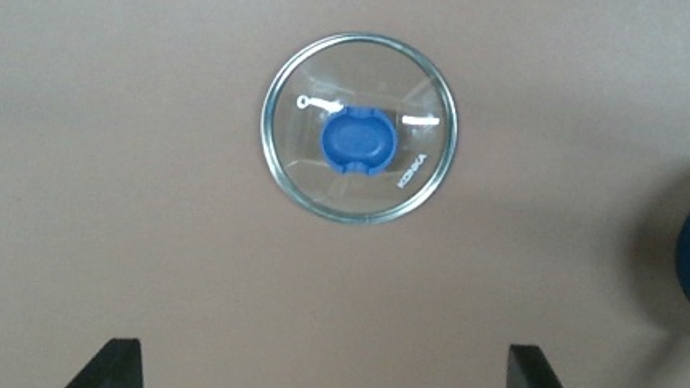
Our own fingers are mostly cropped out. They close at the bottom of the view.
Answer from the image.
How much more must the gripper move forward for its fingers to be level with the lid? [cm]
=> 33.8cm
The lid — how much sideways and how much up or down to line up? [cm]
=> right: 0.8cm; up: 4.5cm
